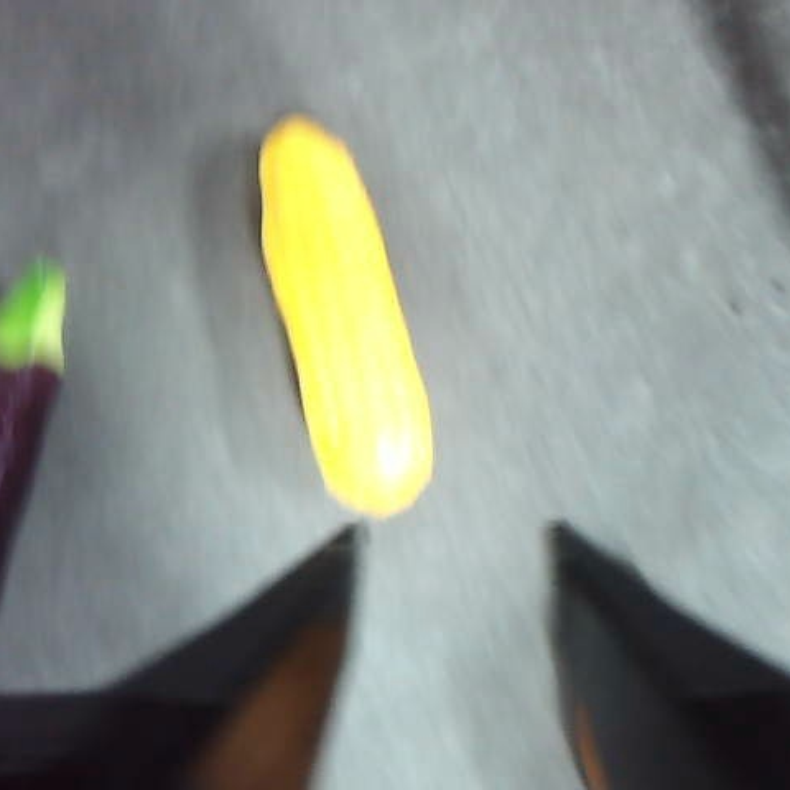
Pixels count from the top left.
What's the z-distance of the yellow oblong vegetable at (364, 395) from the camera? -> 258 millimeters
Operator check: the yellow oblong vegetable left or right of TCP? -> Left
